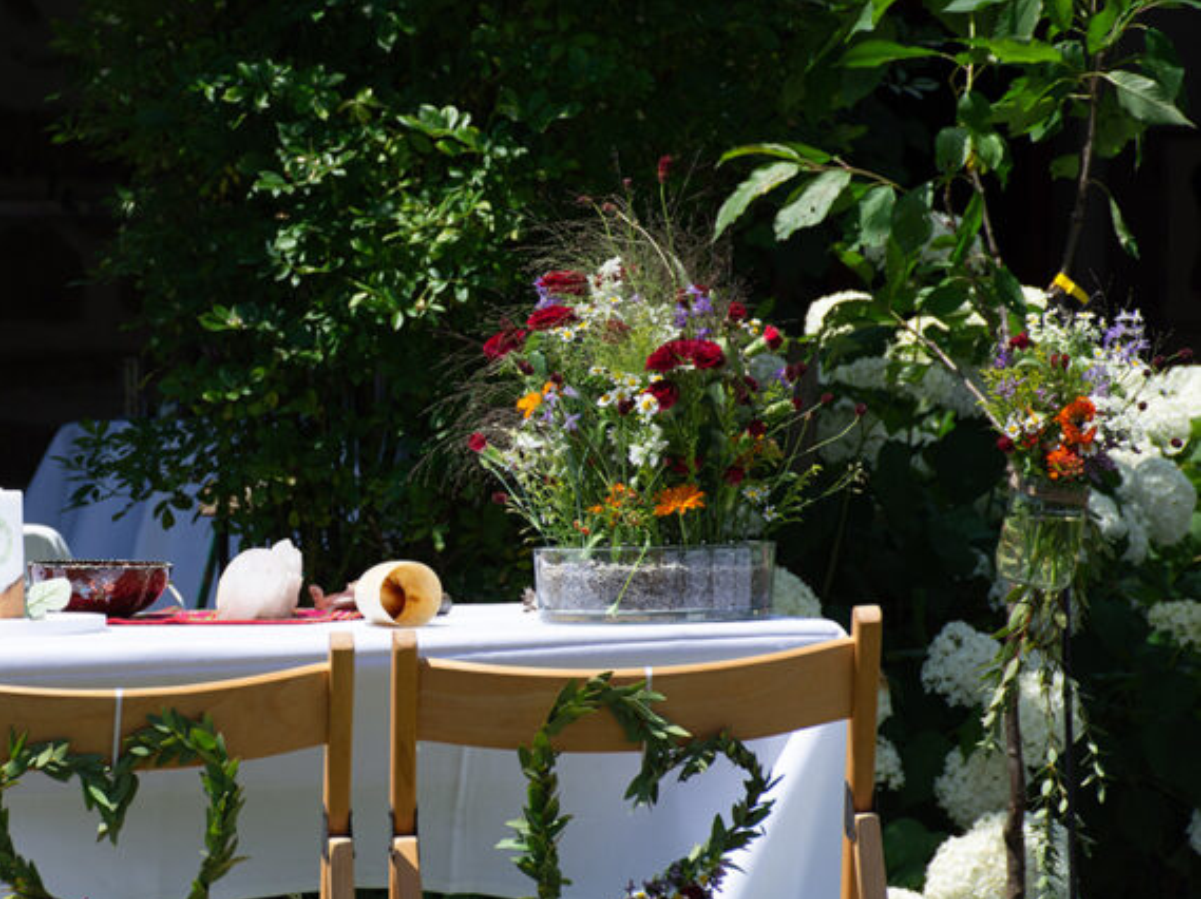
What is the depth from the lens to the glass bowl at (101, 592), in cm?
556.6
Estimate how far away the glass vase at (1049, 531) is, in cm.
587.1
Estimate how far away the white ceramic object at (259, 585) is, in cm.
548.4
